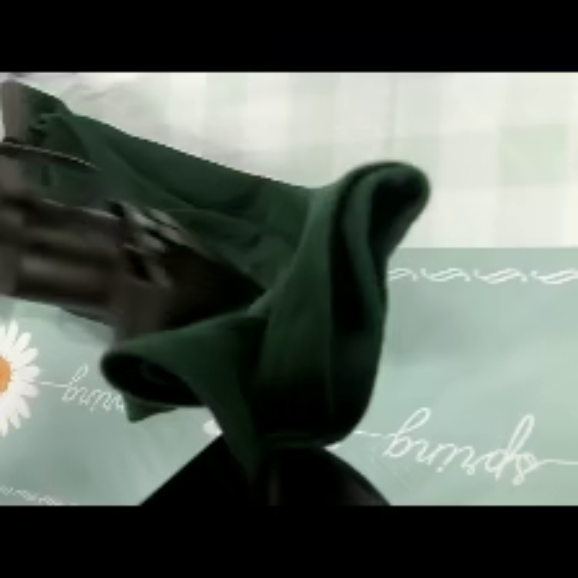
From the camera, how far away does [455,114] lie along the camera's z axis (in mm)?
402

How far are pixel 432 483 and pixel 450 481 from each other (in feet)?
0.04

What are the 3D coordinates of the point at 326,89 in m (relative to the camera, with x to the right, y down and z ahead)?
(0.057, -0.175, 0.447)

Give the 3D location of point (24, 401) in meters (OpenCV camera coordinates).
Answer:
(-0.224, 0.079, 0.585)

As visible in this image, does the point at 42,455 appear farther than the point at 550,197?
Yes

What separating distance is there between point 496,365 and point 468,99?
179 millimetres

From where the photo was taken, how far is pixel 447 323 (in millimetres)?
401

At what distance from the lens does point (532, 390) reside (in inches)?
14.69

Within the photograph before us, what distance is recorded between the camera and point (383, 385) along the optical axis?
41.9 cm

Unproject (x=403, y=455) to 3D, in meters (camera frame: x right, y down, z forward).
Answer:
(0.106, 0.093, 0.409)

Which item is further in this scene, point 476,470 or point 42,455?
point 42,455

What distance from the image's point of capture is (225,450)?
16.1 cm

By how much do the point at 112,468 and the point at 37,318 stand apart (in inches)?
6.56

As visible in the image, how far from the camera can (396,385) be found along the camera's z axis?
415 millimetres

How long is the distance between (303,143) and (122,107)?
7.36 inches

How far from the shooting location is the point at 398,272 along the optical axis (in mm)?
419

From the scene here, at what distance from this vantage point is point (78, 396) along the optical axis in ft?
1.81

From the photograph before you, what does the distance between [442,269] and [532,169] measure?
8.3cm

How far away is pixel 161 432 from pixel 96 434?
2.91 inches

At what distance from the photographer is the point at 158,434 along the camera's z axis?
19.96 inches

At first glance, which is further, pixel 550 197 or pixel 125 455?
pixel 125 455
